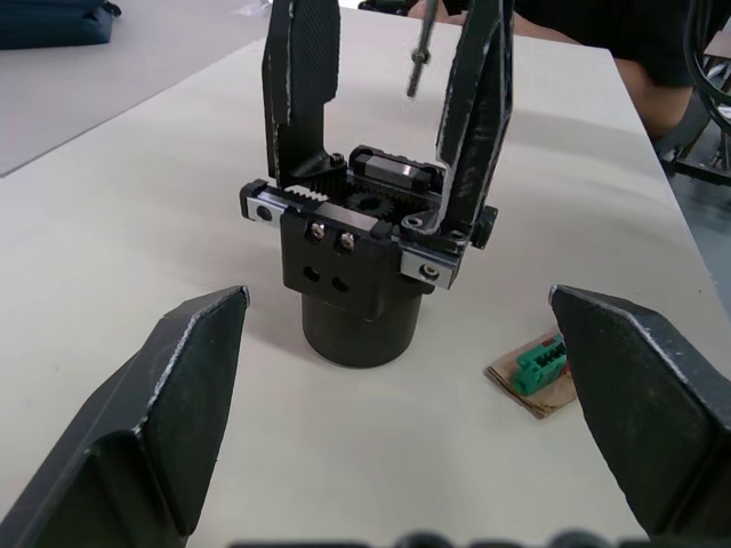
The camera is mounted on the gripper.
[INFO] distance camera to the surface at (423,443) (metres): 0.149
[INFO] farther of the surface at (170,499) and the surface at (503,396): surface at (503,396)
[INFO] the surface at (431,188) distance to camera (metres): 0.163
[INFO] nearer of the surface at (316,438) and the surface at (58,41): surface at (316,438)
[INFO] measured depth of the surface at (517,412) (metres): 0.161
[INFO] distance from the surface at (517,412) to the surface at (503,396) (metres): 0.008
